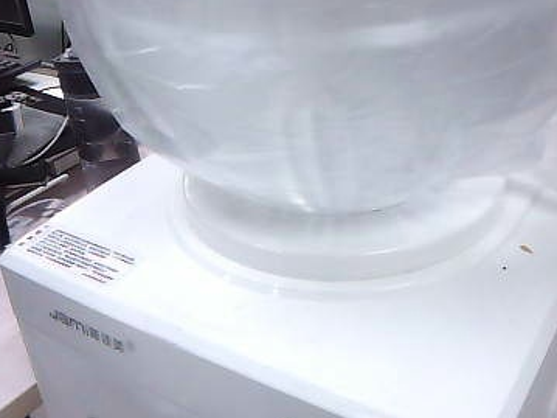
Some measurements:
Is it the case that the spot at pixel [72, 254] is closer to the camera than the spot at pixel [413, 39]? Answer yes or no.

no

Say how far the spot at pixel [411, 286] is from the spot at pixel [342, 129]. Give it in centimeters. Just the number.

10.4

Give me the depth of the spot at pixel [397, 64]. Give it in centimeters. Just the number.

27.6

